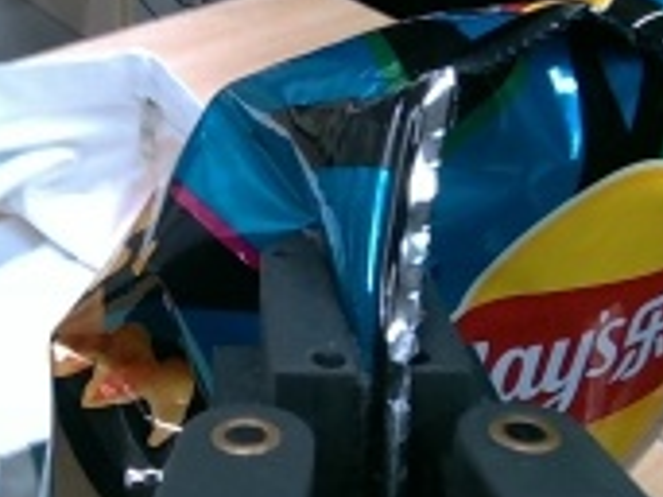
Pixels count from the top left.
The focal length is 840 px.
Prompt: Is the gap between the camera and the bag near [564, 196] smaller than 6.8 inches? Yes or no?
Response: Yes

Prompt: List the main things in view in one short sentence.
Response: There is a shiny Lay's bag, a dark gripper, a white crumpled item and a light wooden surface.

Prompt: What distance separates the surface at [544, 269] from the camera? Answer in a sentence.
Response: The surface at [544, 269] lies at roughly 5.0 inches from the camera.

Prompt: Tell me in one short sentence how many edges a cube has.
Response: A cube has twelve edges.

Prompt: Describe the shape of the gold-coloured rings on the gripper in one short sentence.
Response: They look round, like slightly flattened circles from this angle.

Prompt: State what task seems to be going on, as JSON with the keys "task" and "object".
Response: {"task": "gripping or picking up by the edge", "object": "Lay's snack bag"}

